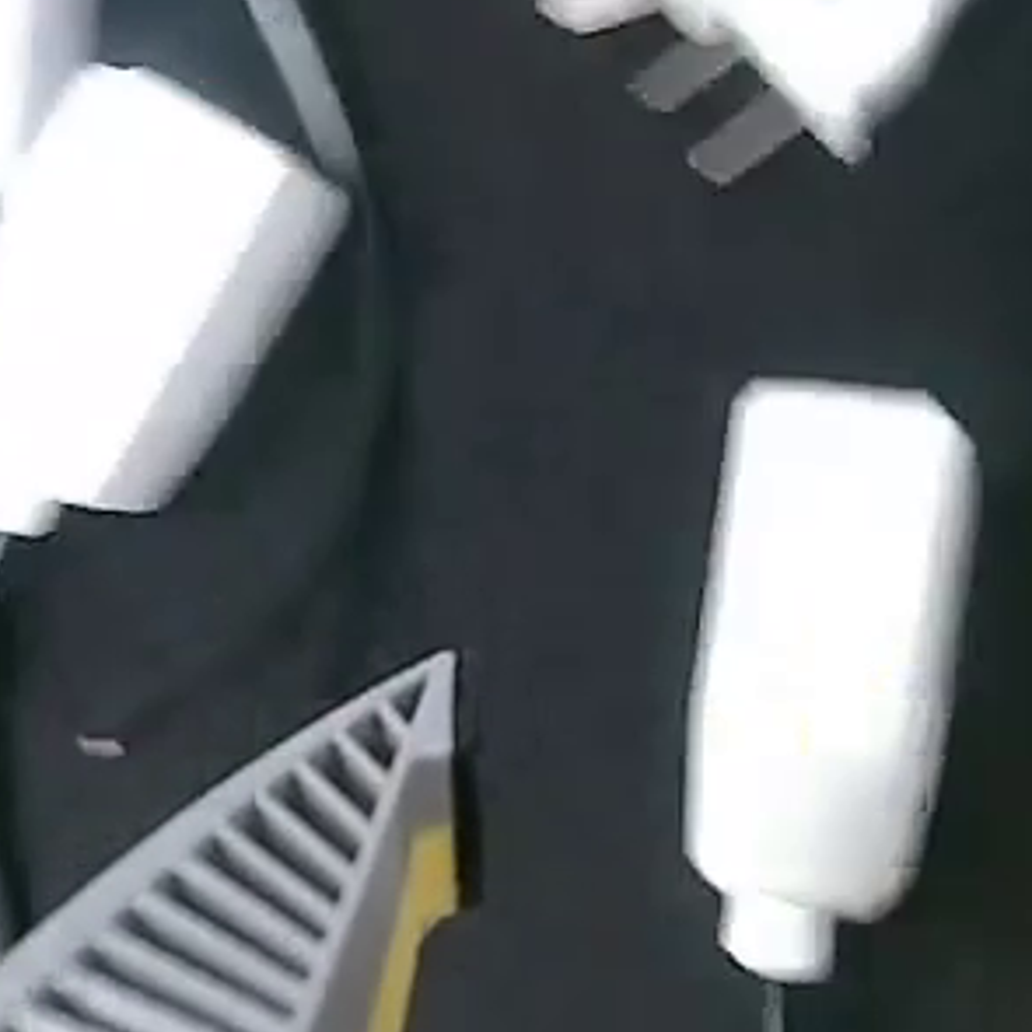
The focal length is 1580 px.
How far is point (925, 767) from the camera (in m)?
0.167
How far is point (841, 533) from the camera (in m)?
0.169
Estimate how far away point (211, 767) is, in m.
0.202
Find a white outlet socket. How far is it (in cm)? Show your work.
Location: (834, 652)
Opposite edges: (782, 982), (863, 390)
Apparent span = sqrt((863 - 782)**2 + (982 - 390)**2) = 598 px
Physical span ~ 6.4 cm
Distance = focal length * physical span / apparent span = 1580 * 6.4 / 598 = 16.9 cm
